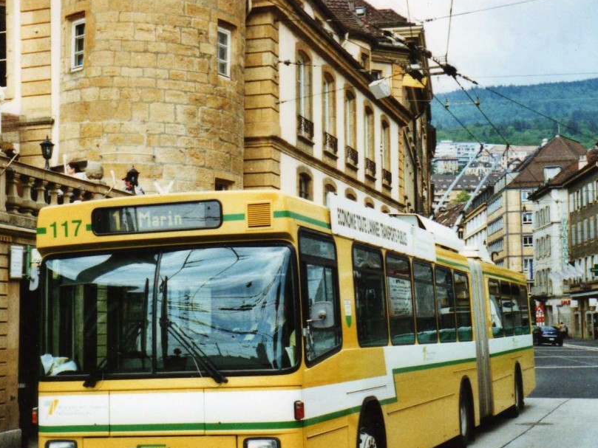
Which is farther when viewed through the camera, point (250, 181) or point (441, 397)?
point (250, 181)

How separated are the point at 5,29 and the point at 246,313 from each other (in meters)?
18.7

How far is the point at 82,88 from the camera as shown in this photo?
22.4 m

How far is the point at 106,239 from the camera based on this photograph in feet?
27.3

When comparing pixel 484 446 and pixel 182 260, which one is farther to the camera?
pixel 484 446

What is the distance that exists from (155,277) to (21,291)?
6789 mm

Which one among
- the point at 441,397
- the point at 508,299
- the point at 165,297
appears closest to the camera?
the point at 165,297

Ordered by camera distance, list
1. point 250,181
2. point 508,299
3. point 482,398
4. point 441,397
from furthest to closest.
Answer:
point 250,181
point 508,299
point 482,398
point 441,397

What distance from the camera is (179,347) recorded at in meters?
7.99

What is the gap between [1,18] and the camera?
80.8 feet

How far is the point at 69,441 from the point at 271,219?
8.10ft

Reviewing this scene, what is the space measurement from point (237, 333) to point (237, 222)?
2.97ft

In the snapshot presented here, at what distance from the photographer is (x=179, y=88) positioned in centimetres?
2250

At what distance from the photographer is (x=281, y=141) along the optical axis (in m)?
26.4

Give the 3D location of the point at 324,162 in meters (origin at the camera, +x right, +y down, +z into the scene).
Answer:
(0.78, -1.88, 30.58)

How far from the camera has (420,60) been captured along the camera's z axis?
114ft

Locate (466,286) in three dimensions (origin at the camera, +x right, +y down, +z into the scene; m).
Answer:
(2.48, 0.93, 14.91)

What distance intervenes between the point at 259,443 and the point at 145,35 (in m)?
15.9

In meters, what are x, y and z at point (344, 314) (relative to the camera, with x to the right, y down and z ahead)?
(0.41, 0.82, 9.05)

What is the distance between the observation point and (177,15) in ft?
74.1

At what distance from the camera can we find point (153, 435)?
7.96 metres

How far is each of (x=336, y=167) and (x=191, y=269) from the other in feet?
79.1
